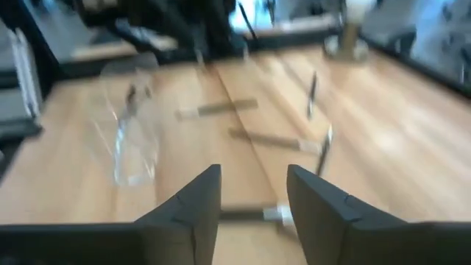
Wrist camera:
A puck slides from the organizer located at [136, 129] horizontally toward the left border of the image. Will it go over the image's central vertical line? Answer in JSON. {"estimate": "no"}
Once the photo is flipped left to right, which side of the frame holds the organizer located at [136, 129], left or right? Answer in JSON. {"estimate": "right"}
